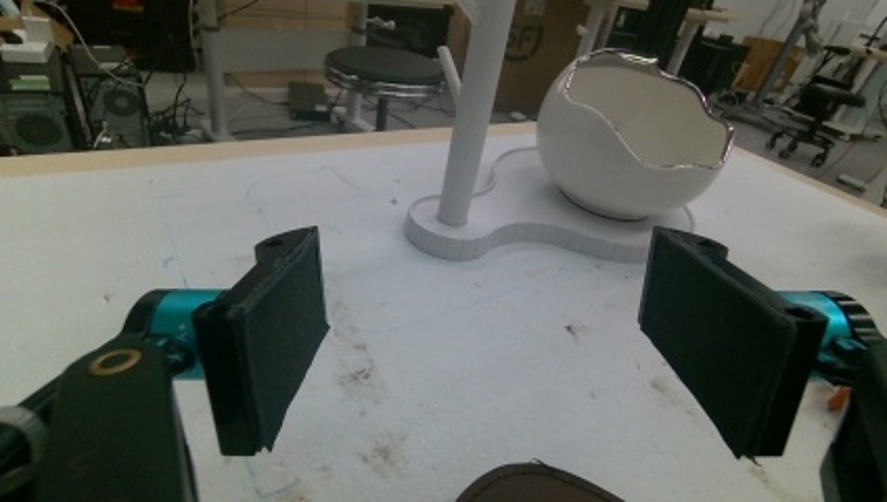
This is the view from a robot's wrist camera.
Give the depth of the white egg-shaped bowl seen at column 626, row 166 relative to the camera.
29.4 cm, roughly.
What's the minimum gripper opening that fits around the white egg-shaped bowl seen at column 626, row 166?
It's about 12.4 cm across.
